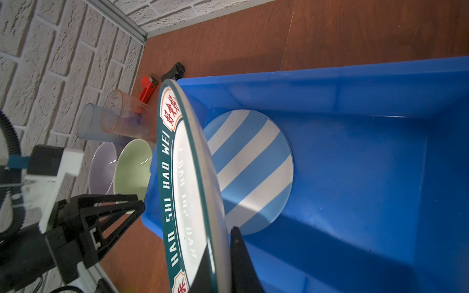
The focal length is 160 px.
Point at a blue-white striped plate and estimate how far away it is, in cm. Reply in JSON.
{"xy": [248, 143], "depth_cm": 29.3}
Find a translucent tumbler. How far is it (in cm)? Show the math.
Pixel: (127, 117)
Endpoints: (127, 135), (133, 97)
Apparent size = sqrt((133 - 127)^2 + (135 - 97)^2) = 38 px
Actual size ≈ 7.8 cm
Distance from the camera = focal length * actual size / apparent size = 160 * 7.8 / 38 = 32.8 cm
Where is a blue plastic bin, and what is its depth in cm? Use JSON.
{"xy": [370, 228], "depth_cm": 20.1}
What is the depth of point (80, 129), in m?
0.400
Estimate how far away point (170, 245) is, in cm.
19.1
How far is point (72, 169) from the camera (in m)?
0.219
